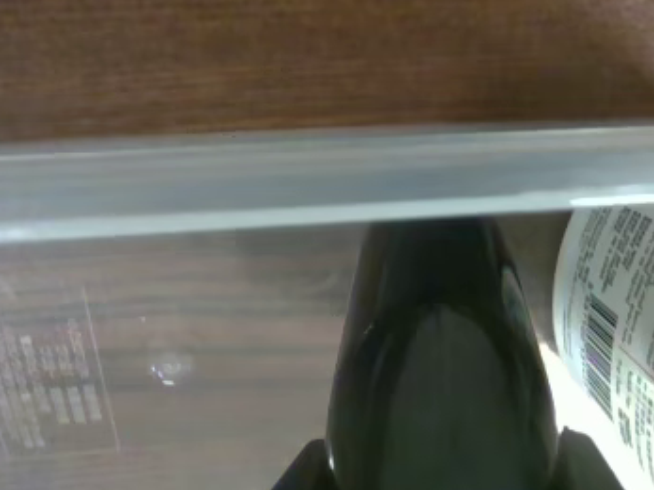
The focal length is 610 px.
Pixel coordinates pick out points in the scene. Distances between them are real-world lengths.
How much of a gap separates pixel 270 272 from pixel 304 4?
0.066 m

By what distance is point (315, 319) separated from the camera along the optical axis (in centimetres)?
16.5

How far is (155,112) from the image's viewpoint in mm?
150

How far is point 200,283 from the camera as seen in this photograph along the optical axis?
0.532ft

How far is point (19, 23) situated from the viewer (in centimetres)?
14.5

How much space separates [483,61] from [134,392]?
0.125 metres

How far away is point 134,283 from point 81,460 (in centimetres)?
5.6

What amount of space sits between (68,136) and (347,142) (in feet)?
0.214

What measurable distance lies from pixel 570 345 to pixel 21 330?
0.138m

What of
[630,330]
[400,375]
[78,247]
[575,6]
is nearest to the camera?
[400,375]

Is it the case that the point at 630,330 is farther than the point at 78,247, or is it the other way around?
the point at 78,247

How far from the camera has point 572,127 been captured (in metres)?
0.147

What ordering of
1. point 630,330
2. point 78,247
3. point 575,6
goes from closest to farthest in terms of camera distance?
point 630,330, point 575,6, point 78,247

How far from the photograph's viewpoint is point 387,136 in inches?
5.90

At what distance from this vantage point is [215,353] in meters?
0.168

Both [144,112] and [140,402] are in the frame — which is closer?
[144,112]

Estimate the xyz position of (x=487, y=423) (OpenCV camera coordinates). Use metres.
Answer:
(0.019, 0.021, 0.070)

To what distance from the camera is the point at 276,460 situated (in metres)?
0.179

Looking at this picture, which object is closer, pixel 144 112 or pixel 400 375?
pixel 400 375

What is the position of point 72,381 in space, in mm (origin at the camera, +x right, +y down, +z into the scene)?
(-66, 36, 171)

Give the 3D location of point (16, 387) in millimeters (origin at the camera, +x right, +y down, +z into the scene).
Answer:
(-80, 37, 171)

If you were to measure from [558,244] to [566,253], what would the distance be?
1.0cm

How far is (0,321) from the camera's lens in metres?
0.166
